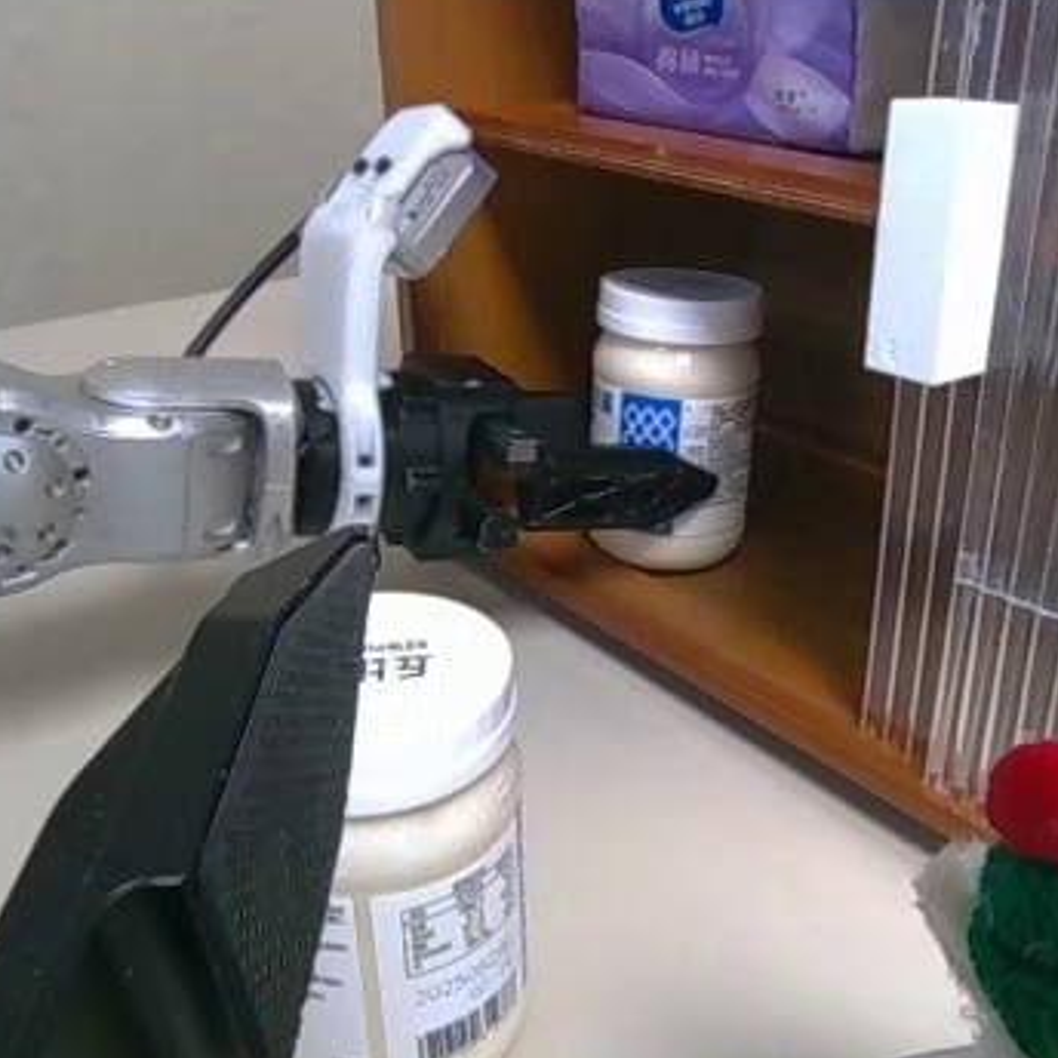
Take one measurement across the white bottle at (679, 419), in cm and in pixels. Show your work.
True span ≈ 5.2 cm
Edge pixels: (593, 414), (756, 425)
Span in the image = √((756 - 593)² + (425 - 414)²) = 163 px
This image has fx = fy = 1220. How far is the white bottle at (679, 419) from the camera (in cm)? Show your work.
Distance from the camera = focal length × true span / span in the image = 1220 × 5.2 / 163 = 38.9 cm
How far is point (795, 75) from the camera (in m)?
0.316
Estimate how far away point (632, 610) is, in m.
0.380
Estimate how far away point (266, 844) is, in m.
0.079
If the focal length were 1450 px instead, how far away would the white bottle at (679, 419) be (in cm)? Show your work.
Distance from the camera = focal length × true span / span in the image = 1450 × 5.2 / 163 = 46.3 cm
